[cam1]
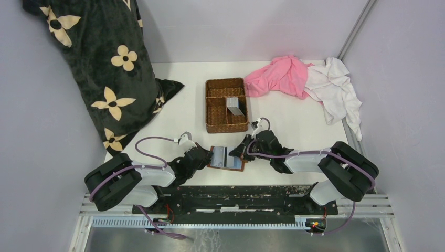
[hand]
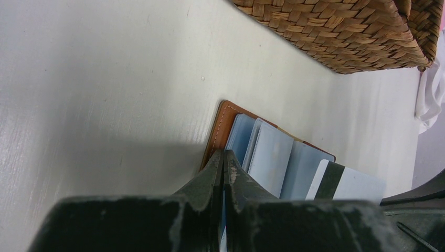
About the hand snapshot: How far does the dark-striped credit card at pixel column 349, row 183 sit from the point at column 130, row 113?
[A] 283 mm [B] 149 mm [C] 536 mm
B
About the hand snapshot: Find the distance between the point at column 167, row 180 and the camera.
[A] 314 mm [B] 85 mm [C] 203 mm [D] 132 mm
D
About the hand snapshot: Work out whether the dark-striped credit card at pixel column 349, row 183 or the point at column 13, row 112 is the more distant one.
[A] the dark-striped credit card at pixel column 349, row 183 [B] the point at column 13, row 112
A
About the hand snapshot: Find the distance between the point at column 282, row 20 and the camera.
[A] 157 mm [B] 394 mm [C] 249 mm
A
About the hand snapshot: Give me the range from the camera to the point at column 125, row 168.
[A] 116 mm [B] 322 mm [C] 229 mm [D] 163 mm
A
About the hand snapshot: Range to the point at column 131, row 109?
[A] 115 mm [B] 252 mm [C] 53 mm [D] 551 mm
A
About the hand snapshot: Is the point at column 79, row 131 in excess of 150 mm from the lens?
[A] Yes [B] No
B
